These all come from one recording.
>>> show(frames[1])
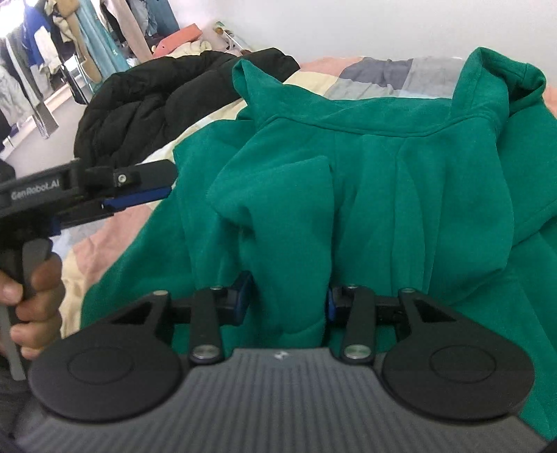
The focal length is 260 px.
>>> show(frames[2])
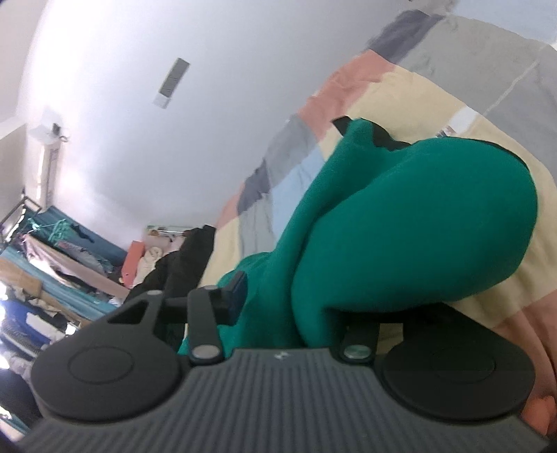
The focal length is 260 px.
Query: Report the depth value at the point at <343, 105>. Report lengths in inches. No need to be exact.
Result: 18 inches
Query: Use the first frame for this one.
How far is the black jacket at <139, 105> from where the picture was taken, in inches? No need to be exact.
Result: 20 inches
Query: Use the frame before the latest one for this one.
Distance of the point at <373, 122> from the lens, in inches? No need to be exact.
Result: 10 inches
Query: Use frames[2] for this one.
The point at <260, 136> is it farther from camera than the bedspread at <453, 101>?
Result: yep
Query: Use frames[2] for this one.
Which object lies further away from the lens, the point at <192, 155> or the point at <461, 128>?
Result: the point at <192, 155>
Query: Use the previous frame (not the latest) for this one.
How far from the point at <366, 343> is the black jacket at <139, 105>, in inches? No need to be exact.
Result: 26 inches
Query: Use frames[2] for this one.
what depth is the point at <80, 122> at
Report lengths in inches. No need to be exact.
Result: 52 inches
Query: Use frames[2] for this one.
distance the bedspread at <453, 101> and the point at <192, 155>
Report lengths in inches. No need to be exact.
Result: 64 inches
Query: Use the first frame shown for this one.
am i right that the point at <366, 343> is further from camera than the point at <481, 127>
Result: nope
